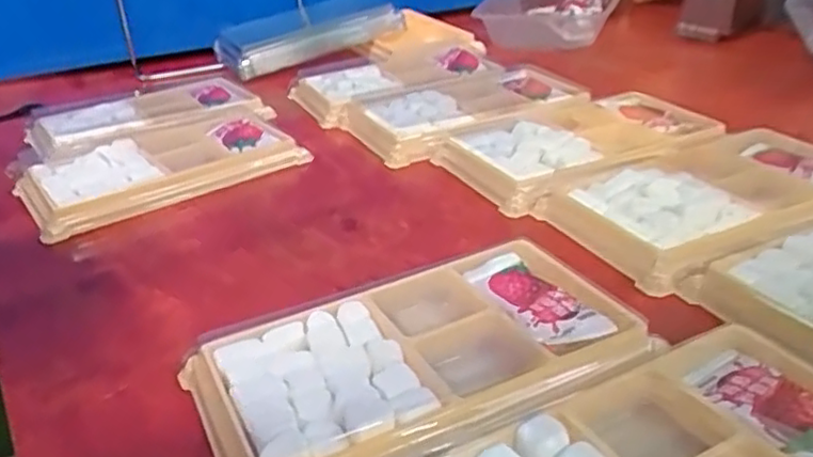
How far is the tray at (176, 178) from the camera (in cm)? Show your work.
Edge pixels: (28, 212), (284, 133)
Real span ≈ 14.6 cm
Apparent span = √((284 − 28)² + (212 − 133)²) = 268 px
Focal length ≈ 710 px
Depth = focal length × real span / apparent span = 710 × 14.6 / 268 = 38.7 cm
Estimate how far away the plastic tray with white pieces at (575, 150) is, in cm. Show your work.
Edge pixels: (431, 161), (724, 126)
Real span ≈ 15.5 cm
Apparent span = √((724 − 431)² + (161 − 126)²) = 295 px
Depth = focal length × real span / apparent span = 710 × 15.5 / 295 = 37.3 cm
